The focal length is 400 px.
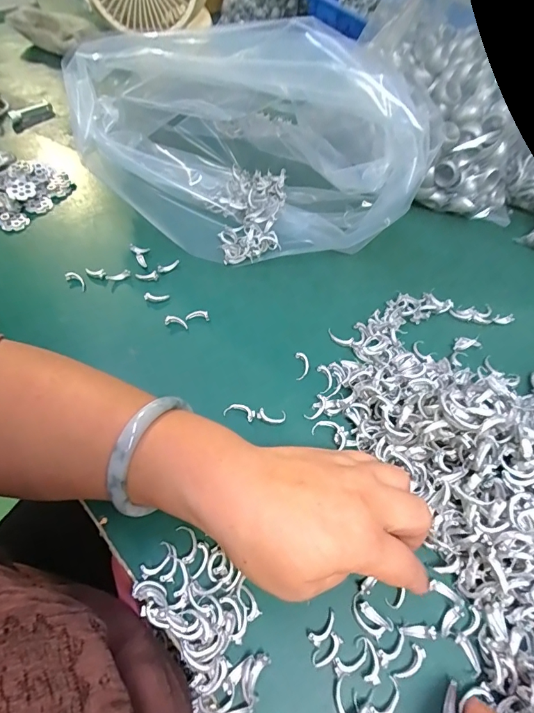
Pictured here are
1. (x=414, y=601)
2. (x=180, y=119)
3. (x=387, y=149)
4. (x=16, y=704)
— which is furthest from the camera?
(x=180, y=119)

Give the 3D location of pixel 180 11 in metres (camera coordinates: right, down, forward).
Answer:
(-0.124, -0.493, 0.572)

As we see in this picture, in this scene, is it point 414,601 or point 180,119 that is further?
point 180,119

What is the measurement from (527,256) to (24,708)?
498 millimetres

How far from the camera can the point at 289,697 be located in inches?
8.23

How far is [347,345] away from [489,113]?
0.262 m

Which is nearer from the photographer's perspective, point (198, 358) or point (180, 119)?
point (198, 358)

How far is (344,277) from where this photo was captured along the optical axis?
0.382 m

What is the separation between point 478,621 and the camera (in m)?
0.228

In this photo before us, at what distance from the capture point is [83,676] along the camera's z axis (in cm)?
19.5

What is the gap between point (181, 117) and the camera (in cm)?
44.1

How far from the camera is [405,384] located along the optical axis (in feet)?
0.943

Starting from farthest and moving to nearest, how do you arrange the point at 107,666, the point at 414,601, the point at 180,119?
the point at 180,119
the point at 414,601
the point at 107,666

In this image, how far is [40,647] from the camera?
0.596 ft

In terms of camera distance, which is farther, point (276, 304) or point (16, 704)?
point (276, 304)

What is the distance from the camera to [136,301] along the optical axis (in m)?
0.347

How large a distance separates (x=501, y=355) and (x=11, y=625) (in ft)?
1.200

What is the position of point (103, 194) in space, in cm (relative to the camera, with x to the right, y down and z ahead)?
(-16.7, -16.5, 40.9)

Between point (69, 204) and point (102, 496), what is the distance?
1.018 feet

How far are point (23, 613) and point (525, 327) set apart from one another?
0.404 meters

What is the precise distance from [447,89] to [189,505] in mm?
440

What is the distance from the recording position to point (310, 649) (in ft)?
0.722

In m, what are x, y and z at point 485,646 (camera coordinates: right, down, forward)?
(0.120, 0.158, 0.219)
